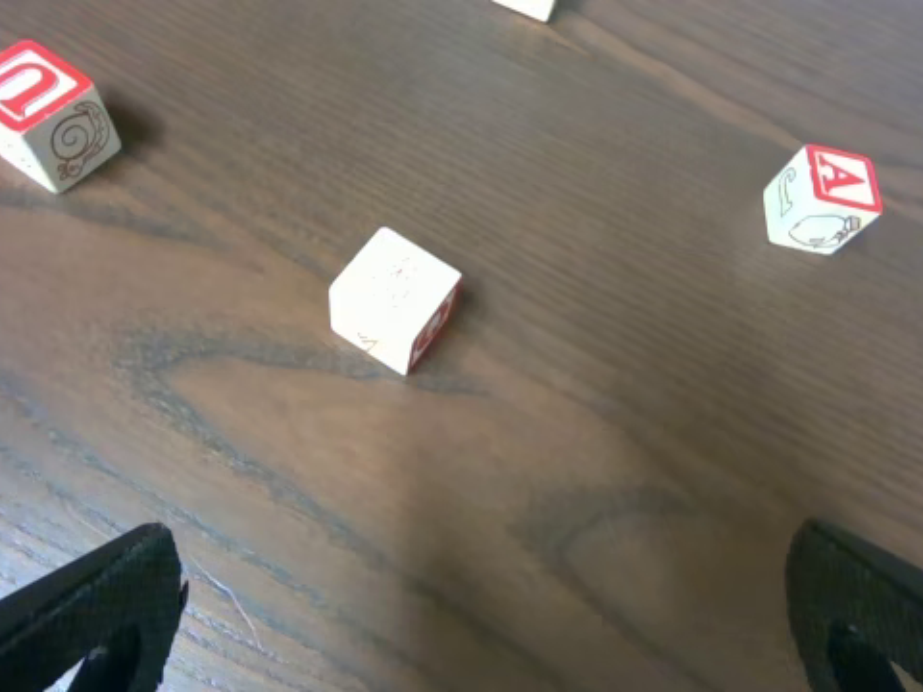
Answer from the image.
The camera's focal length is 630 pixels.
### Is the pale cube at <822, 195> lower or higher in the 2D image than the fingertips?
Higher

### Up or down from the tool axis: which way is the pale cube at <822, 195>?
Up

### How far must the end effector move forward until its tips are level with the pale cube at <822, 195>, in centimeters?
17.2cm

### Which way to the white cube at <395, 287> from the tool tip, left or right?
Left

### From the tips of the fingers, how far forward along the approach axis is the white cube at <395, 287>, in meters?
0.106m

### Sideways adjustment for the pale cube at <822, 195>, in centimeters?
13.4cm right

